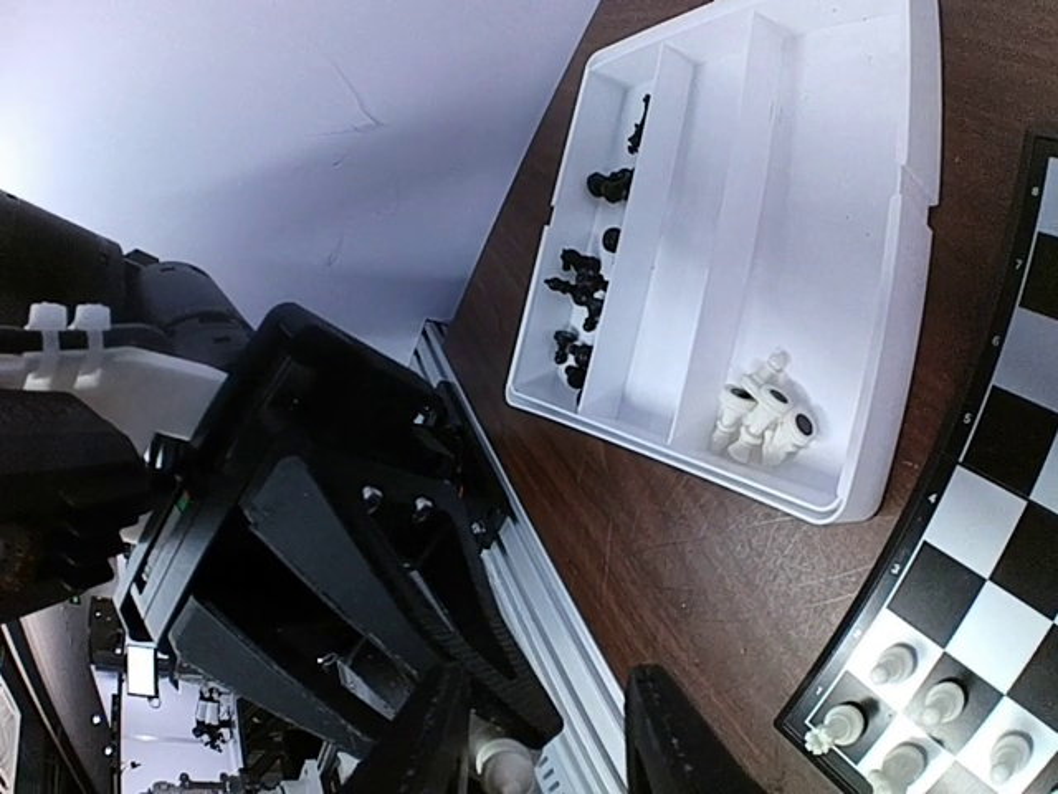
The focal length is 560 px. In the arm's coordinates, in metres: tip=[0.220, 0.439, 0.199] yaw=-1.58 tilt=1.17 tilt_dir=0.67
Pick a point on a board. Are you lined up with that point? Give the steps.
Board: pixel (961, 588)
Spot straight below the gripper: (898, 614)
Gap right in the image ≈ 0.028 m
Gap up in the image ≈ 0.006 m
Image right, in the arm's axes = (cos(yaw), sin(yaw)) = (cos(-1.58), sin(-1.58)) = (-0.009, -1.000)
Image up, in the arm's axes = (-sin(yaw), cos(yaw)) = (1.000, -0.009)
Move = gap right × image right + gap up × image up = 0.028 × (-0.009, -1.000) + 0.006 × (1.000, -0.009) = (0.006, -0.028) m
Target = tip + move = (0.220, 0.439) + (0.006, -0.028) = (0.226, 0.411) m
Length of the move = √(0.006² + (-0.028)²) = 0.029 m
Lined up (within 0.02 m)? 0.029 ≥ 0.02, so no
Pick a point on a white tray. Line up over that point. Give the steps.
White tray: pixel (787, 161)
Spot straight below the gripper: (898, 614)
Gap right in the image ≈ -0.006 m
Gap up in the image ≈ 0.235 m
Image right, in the arm's axes = (cos(yaw), sin(yaw)) = (cos(-1.58), sin(-1.58)) = (-0.009, -1.000)
Image up, in the arm's axes = (-sin(yaw), cos(yaw)) = (1.000, -0.009)
Move = gap right × image right + gap up × image up = -0.006 × (-0.009, -1.000) + 0.235 × (1.000, -0.009) = (0.235, 0.004) m
Target = tip + move = (0.220, 0.439) + (0.235, 0.004) = (0.455, 0.443) m
Length of the move = √(0.235² + 0.004²) = 0.235 m
Lined up before moving (within 0.02 m)? 0.235 ≥ 0.02, so no
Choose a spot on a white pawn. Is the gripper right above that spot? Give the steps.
White pawn: pixel (946, 698)
Spot straight below the gripper: (898, 614)
Gap right in the image ≈ 0.020 m
Gap up in the image ≈ -0.035 m
Image right, in the arm's axes = (cos(yaw), sin(yaw)) = (cos(-1.58), sin(-1.58)) = (-0.009, -1.000)
Image up, in the arm's axes = (-sin(yaw), cos(yaw)) = (1.000, -0.009)
Move = gap right × image right + gap up × image up = 0.020 × (-0.009, -1.000) + (-0.035) × (1.000, -0.009) = (-0.035, -0.020) m
Target = tip + move = (0.220, 0.439) + (-0.035, -0.020) = (0.185, 0.419) m
Length of the move = √((-0.035)² + (-0.020)²) = 0.040 m
Lined up (within 0.02 m)? 0.040 ≥ 0.02, so no
